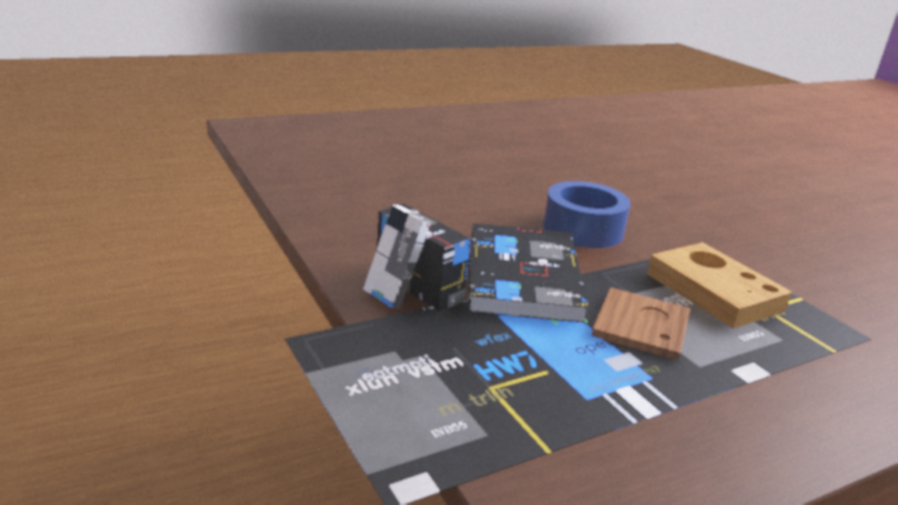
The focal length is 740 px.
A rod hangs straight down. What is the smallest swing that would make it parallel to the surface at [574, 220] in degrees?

0

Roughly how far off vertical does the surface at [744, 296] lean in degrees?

89

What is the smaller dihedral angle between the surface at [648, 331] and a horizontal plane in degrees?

0

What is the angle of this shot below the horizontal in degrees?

27

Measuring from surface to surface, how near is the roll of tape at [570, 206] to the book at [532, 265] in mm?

9

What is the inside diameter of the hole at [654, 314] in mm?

30

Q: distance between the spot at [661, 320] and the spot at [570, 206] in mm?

210

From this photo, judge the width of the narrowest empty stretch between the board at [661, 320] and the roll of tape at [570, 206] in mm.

118

